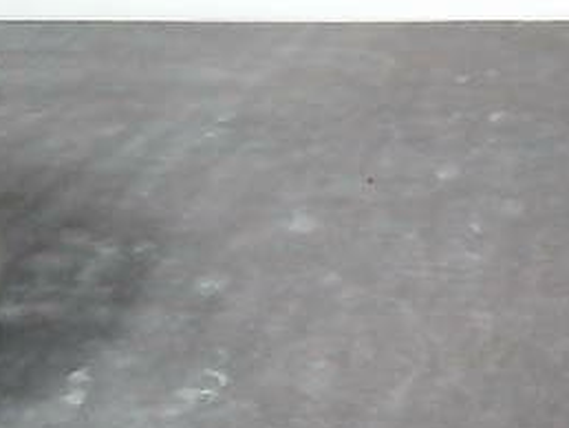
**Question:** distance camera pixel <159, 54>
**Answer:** roughly 30.0in

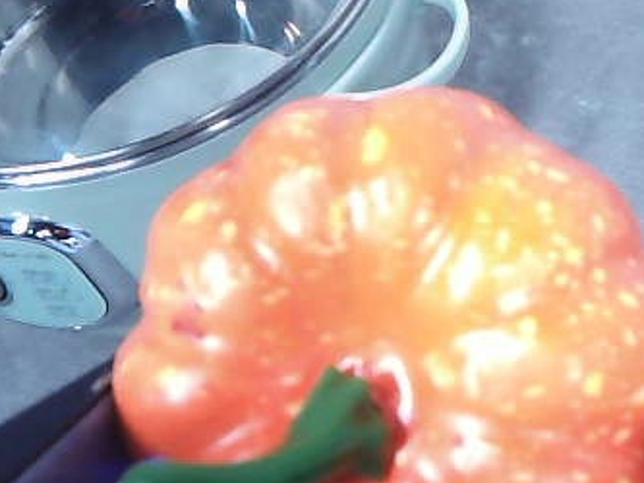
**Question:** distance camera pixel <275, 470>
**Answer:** roughly 3.6in

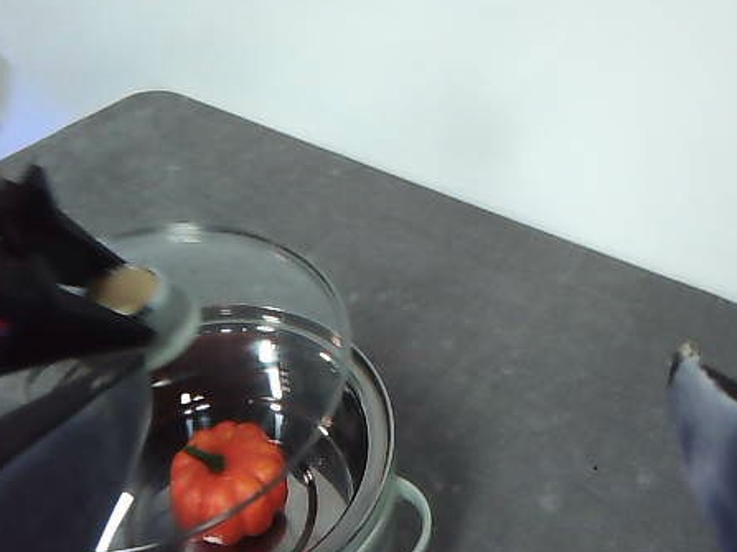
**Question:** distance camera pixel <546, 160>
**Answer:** roughly 33.3in

